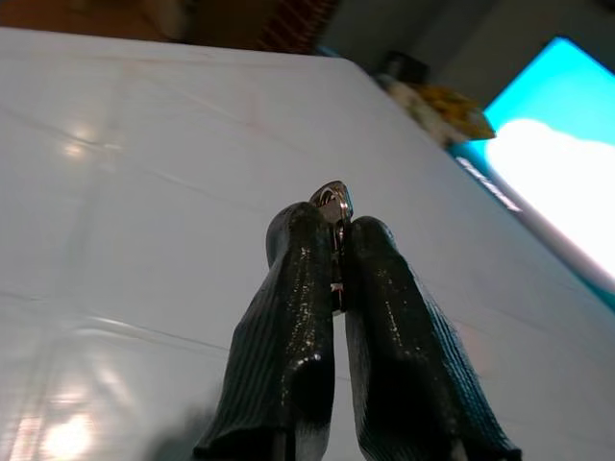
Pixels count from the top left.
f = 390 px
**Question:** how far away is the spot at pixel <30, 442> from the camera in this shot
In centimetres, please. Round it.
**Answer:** 14 cm

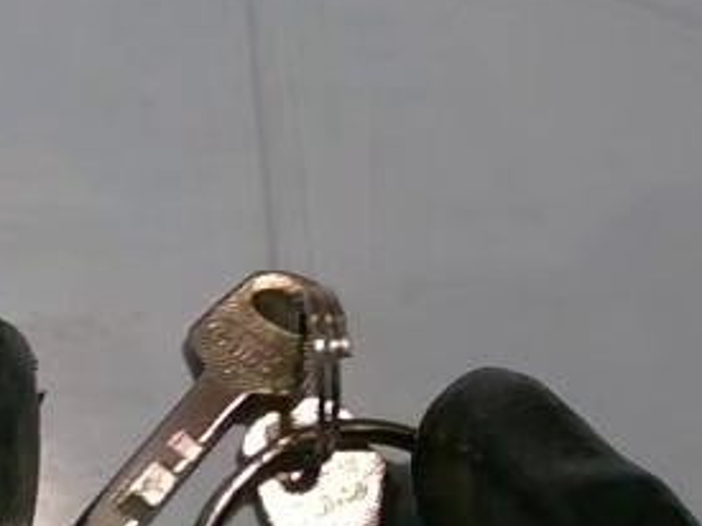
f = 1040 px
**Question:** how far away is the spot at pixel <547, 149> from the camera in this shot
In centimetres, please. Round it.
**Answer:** 16 cm

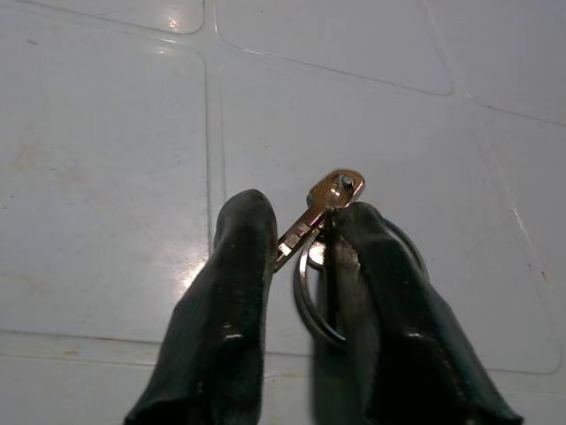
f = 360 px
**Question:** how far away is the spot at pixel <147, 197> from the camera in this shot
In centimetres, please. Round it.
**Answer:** 10 cm

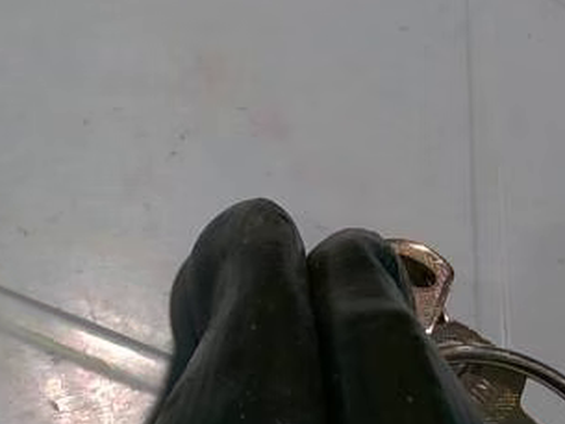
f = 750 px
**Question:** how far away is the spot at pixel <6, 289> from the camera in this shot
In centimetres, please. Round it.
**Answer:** 10 cm

